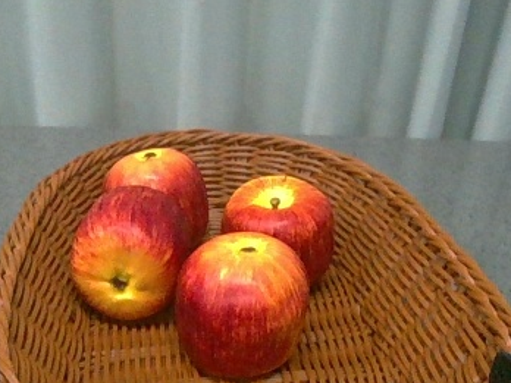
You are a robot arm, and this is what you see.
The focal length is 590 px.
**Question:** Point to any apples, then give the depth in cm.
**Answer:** x=219, y=263, 28.2cm

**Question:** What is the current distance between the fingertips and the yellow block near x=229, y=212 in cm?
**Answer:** not in the image

